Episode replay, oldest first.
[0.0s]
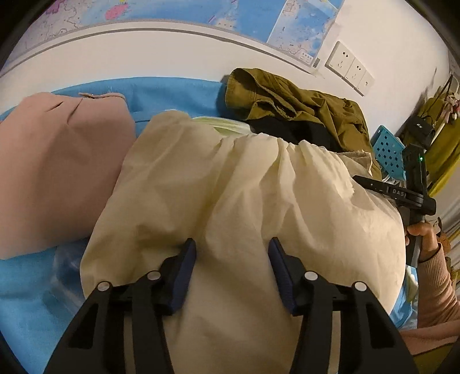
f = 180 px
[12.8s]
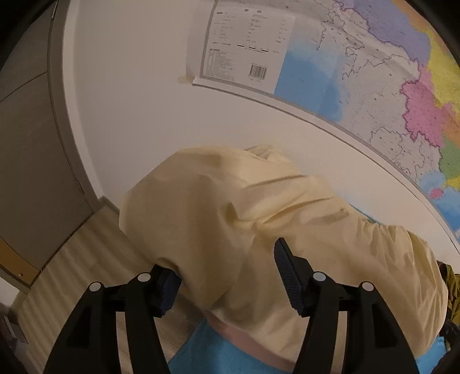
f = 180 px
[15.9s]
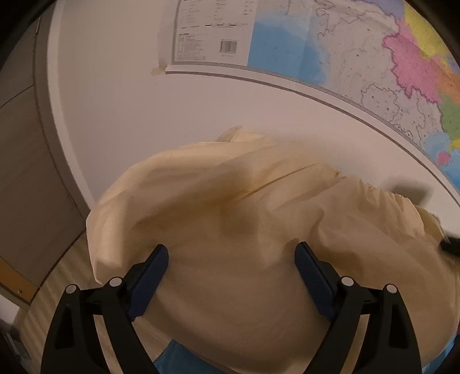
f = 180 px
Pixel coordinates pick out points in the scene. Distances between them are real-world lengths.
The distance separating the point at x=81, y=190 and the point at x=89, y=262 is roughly 0.424 m.
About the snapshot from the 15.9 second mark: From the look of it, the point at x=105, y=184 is 0.629 m from the camera.
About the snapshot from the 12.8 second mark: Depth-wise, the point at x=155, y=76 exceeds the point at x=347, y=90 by 0.129 m.
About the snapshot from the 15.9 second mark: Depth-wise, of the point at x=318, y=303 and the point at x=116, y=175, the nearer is the point at x=318, y=303.
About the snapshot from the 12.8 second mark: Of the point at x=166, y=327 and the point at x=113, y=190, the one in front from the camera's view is the point at x=166, y=327.
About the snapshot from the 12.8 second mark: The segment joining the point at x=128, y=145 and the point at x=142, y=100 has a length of 0.188 m.
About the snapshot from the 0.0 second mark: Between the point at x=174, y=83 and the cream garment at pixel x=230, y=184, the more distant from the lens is the point at x=174, y=83.
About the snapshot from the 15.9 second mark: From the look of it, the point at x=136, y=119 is 0.342 m from the camera.
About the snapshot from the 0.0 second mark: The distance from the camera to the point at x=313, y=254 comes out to 0.102 m.
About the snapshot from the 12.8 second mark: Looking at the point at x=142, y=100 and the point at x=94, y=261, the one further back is the point at x=94, y=261.
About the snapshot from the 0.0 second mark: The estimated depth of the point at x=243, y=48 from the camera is 0.233 m.
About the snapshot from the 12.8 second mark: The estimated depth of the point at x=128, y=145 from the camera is 0.493 m.
